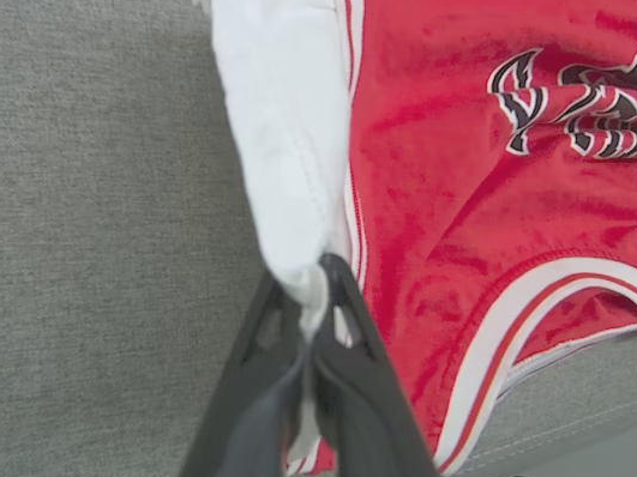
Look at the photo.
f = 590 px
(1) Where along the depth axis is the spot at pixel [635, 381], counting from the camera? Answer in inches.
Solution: 13
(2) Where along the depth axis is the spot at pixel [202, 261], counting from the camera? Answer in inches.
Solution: 8
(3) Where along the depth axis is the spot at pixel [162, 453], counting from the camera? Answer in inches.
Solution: 7
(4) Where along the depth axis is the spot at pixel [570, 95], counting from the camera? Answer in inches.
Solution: 10
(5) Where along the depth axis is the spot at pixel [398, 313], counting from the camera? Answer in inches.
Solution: 9
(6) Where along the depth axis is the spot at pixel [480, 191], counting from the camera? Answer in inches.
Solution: 10
